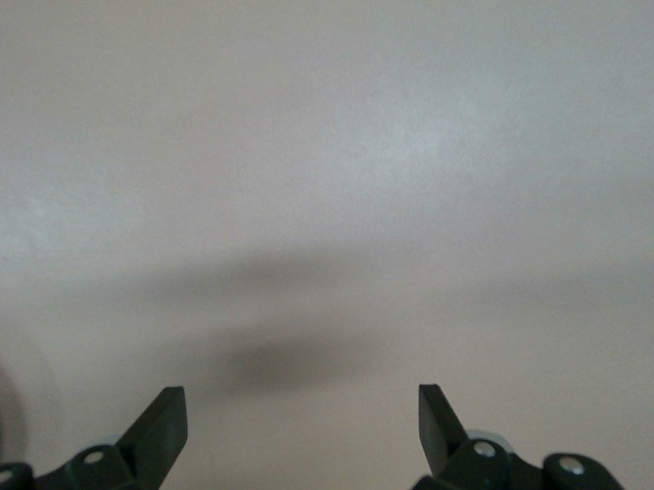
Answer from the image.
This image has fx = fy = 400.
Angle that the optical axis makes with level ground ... 83°
